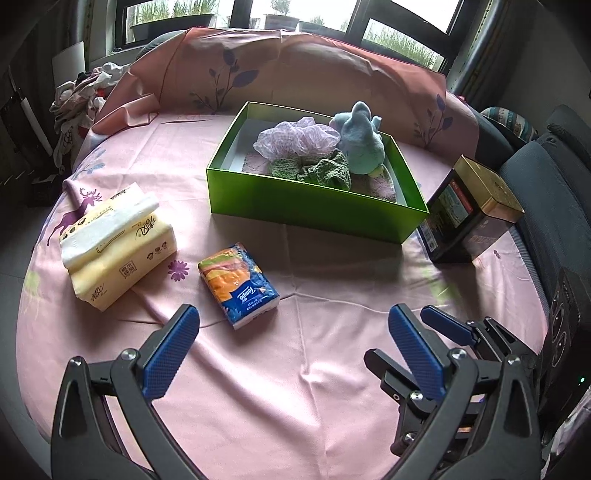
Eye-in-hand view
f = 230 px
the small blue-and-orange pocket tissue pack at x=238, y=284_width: 5.2 centimeters
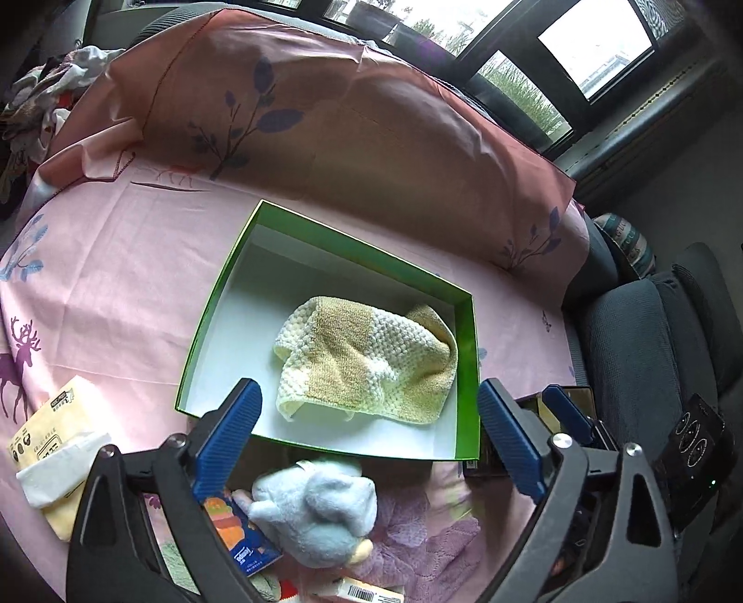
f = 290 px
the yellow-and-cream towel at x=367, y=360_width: 10.8 centimeters
